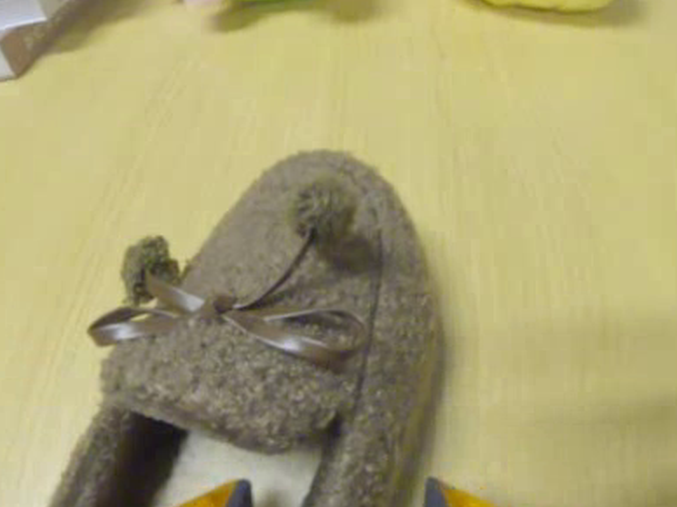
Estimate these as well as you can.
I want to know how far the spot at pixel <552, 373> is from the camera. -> Its depth is about 0.201 m.
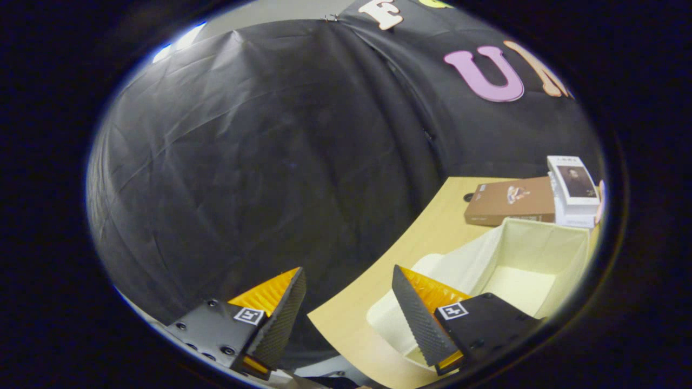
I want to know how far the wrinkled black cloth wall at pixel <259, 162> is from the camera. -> Its depth is about 0.418 m.
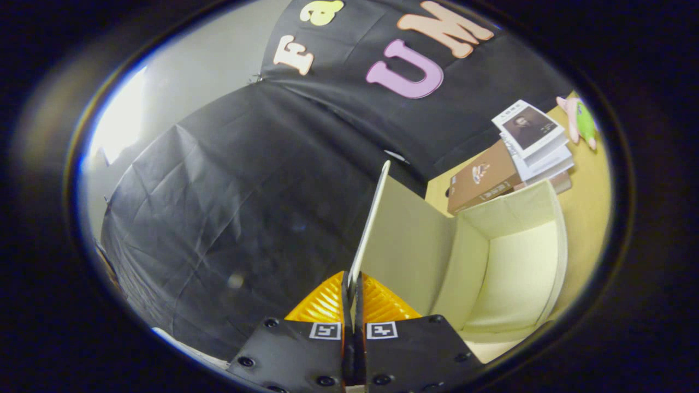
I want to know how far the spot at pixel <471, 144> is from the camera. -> Its depth is about 0.716 m.
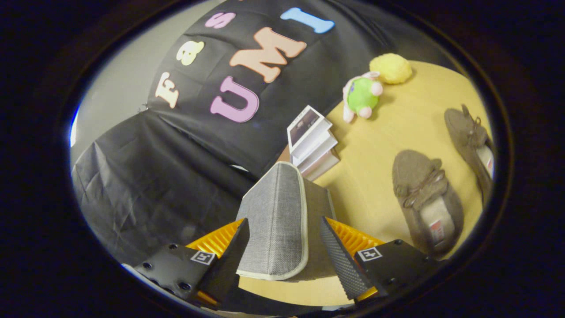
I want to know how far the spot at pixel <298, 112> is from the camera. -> Its depth is about 0.834 m.
